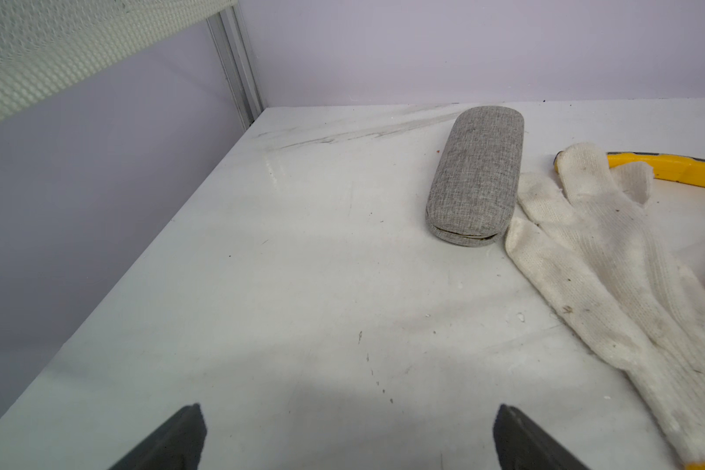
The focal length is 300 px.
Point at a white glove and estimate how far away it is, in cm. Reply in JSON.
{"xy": [634, 302], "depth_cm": 15.8}
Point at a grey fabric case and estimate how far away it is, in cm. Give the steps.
Location: (471, 203)
Edge pixels: (438, 165), (517, 184)
Size in pixels = √((517 - 438)² + (184 - 165)²) = 81 px
Physical size ≈ 5.7 cm
Depth = focal length · physical size / size in pixels = 300 · 5.7 / 81 = 21.1 cm
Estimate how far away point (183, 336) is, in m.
0.197
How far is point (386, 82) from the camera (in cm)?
39.9
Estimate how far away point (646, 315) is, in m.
0.153
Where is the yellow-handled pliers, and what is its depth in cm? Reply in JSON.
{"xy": [678, 167], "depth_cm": 22.5}
